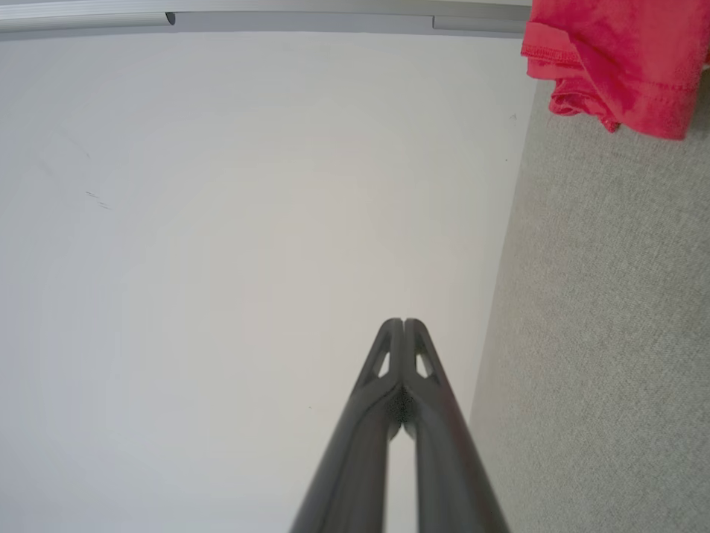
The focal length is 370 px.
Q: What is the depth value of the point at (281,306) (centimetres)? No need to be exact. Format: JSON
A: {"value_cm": 69}
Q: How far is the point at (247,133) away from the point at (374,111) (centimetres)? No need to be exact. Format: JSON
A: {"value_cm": 19}
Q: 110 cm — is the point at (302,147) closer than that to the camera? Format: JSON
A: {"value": true}
